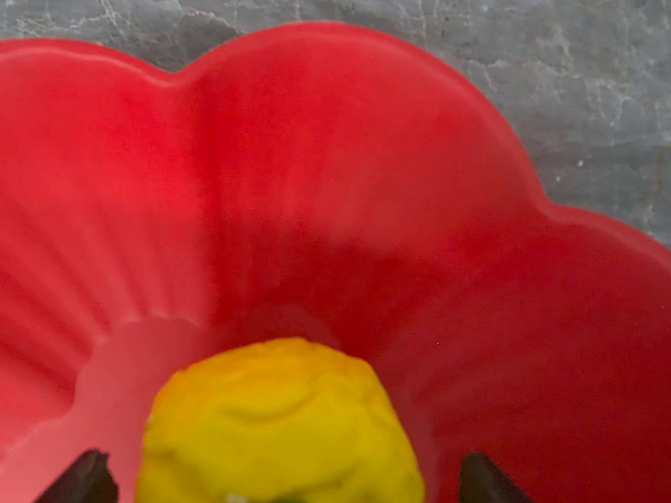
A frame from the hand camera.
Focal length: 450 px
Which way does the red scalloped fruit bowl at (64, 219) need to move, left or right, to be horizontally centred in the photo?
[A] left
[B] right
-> [B]
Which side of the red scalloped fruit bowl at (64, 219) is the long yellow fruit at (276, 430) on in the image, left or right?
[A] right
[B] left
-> [A]
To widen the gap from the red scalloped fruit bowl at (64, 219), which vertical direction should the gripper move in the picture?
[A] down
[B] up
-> [A]
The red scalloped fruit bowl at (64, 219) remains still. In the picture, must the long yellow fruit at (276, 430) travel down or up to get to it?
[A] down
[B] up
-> [B]
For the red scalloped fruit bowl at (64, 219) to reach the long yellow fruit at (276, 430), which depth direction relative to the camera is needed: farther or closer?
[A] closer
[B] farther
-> [A]
